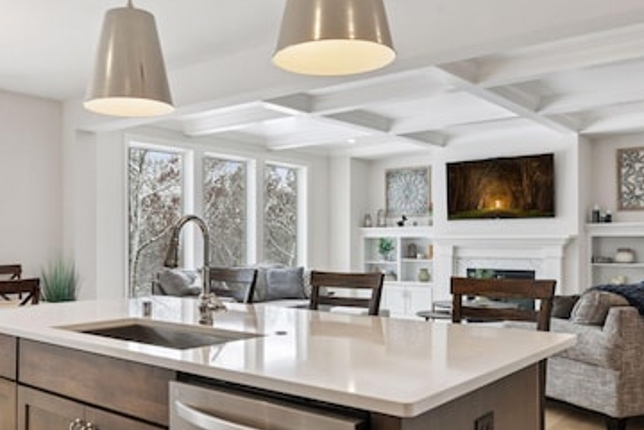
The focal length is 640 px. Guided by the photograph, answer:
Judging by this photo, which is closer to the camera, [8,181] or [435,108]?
[8,181]

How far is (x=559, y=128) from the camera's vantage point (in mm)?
7226

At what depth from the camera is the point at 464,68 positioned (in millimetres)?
4903

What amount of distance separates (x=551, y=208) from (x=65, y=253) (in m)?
5.49

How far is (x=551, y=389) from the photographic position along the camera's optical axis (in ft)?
14.6

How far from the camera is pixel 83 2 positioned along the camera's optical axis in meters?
3.65

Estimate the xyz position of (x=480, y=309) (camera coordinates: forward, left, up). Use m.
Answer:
(2.77, -0.65, -0.40)

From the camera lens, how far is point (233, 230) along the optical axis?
7942 mm

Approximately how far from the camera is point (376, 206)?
386 inches

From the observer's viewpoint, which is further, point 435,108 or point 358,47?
point 435,108

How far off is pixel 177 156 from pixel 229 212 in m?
1.04

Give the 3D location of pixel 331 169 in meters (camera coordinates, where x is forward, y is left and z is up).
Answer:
(9.54, -0.12, 0.66)

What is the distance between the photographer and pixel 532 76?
494 cm

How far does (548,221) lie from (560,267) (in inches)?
22.4

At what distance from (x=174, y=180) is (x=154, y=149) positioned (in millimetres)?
429

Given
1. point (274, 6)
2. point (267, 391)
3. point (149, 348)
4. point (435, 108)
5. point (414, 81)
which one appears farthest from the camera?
point (435, 108)

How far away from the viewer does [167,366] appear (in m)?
1.62

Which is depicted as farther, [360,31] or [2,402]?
[2,402]

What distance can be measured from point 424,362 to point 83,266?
4.96m

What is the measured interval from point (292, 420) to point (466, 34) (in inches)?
113

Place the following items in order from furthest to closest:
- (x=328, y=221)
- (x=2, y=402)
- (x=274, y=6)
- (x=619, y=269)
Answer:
(x=328, y=221), (x=619, y=269), (x=274, y=6), (x=2, y=402)

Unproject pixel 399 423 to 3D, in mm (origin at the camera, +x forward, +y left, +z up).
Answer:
(1280, -151, -414)

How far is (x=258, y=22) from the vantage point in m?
4.11
